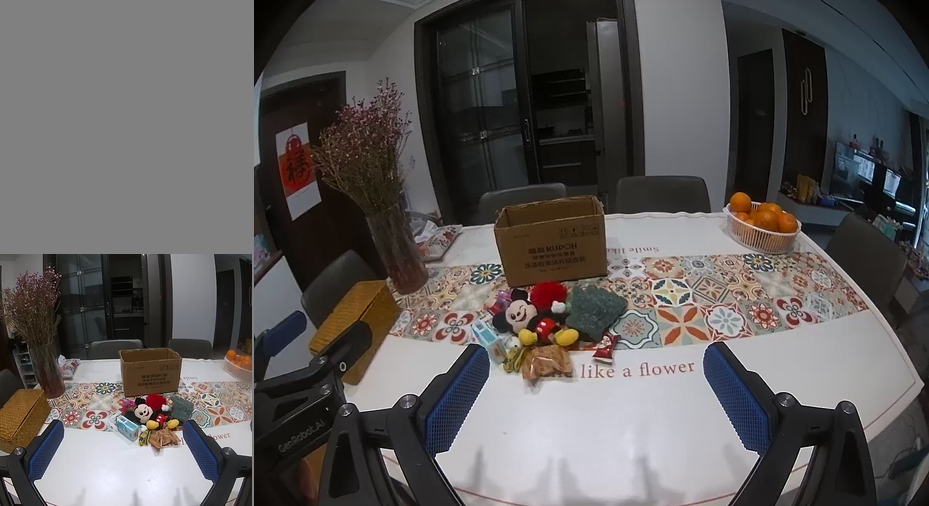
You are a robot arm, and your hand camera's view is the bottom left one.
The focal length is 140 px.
length estimate for the small blue box at (127, 428) (centimetres)	7.9
camera depth of the Mickey Mouse plush at (152, 414) (centimetres)	44.3
